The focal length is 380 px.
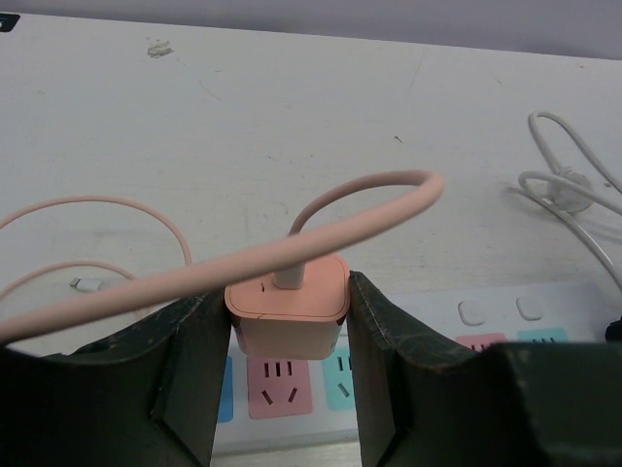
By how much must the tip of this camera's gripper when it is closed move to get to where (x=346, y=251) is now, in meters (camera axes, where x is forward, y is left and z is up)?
(0.144, -0.038, 0.006)

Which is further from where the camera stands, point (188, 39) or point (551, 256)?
point (188, 39)

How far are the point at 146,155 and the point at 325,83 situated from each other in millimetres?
200

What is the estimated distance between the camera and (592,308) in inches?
9.95

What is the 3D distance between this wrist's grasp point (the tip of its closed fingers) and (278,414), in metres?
0.118

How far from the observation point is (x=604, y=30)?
1.535 feet

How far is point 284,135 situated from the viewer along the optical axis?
35.7 cm

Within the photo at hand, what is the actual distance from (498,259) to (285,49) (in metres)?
0.318

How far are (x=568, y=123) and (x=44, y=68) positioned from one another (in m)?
0.548

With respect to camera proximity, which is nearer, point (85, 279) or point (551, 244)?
point (85, 279)

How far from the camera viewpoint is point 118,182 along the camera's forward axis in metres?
0.308

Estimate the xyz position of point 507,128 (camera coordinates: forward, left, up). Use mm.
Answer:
(396, -214, 113)

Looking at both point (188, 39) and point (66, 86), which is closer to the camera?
point (66, 86)

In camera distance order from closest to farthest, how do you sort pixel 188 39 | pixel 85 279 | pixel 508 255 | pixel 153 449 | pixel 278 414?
pixel 153 449, pixel 278 414, pixel 85 279, pixel 508 255, pixel 188 39

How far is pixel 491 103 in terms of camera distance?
41.7cm

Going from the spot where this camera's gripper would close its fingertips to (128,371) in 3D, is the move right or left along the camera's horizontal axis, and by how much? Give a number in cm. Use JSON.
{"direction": "left", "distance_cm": 2.2}

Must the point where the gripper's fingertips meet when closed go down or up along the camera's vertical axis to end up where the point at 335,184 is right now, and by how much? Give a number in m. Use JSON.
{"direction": "up", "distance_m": 0.062}

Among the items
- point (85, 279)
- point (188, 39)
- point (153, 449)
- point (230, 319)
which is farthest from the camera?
point (188, 39)

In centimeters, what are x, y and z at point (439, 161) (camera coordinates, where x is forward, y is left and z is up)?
(35.8, -12.8, 7.1)

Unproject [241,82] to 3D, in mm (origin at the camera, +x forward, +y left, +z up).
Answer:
(393, 64, 160)

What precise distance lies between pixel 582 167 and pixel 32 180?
50.0cm

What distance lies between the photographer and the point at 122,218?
0.290m

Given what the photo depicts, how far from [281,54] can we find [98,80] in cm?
19.1

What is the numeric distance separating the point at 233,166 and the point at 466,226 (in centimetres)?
20.4

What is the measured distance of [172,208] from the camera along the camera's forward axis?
0.982 ft

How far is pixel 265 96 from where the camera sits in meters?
0.384

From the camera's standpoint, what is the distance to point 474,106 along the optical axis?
1.347ft
